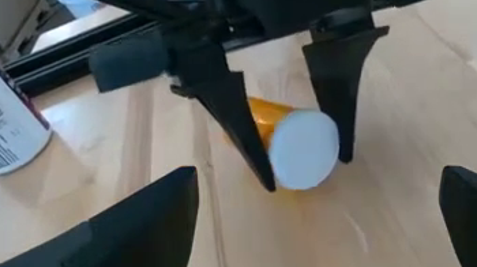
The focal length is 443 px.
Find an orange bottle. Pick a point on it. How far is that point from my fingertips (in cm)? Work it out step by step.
Where the fingertips would meet: pixel (319, 182), depth ~ 10.9 cm
Orange bottle: pixel (287, 137), depth ~ 23.5 cm
Forward = object depth - fingertip depth = 23.5 - 10.9 = 12.6 cm
Right of the fingertips ~ -0.5 cm
Down from the fingertips ~ -0.3 cm
Distance = sqrt(forward**2 + right**2 + down**2) = sqrt(12.6**2 + (-0.5)**2 + (-0.3)**2) = 12.6 cm
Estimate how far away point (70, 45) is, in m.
0.502
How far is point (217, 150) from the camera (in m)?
0.312
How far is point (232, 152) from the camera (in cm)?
30.4
